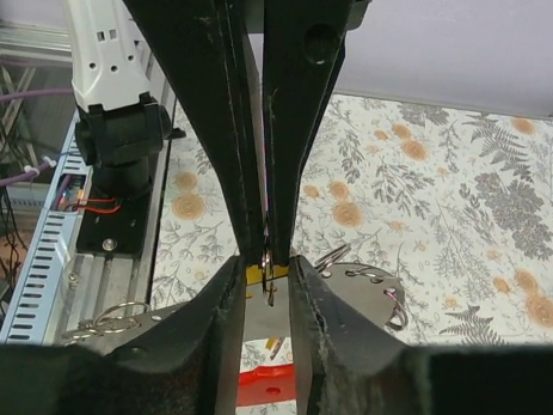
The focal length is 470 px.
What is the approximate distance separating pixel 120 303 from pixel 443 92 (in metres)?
0.68

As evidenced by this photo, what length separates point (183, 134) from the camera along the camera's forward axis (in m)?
0.62

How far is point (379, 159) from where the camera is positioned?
683mm

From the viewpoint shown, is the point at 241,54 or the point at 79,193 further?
the point at 79,193

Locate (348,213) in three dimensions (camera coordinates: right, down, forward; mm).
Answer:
(93, 8, 609)

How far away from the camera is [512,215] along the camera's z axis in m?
0.66

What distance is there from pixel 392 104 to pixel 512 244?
0.950ft

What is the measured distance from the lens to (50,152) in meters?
0.59

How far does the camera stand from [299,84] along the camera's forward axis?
0.355ft

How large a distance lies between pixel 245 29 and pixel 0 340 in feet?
1.47

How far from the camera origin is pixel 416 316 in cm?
53.5

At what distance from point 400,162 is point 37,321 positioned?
20.09 inches

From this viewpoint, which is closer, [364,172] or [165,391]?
[165,391]

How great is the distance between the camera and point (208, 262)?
52.7 cm

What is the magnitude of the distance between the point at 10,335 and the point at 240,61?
441mm

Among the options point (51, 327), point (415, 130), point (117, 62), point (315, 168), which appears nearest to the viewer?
point (117, 62)

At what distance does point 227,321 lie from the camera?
93 mm

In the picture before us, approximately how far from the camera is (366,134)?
71.2cm

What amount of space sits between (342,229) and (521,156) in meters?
0.37

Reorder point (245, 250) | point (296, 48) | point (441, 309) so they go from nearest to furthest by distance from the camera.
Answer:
point (296, 48) → point (245, 250) → point (441, 309)

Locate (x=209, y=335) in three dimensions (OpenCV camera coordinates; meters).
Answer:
(-0.012, 0.024, 0.086)

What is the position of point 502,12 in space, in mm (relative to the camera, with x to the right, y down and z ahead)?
(356, -307, 734)

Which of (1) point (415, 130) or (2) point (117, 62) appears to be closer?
(2) point (117, 62)
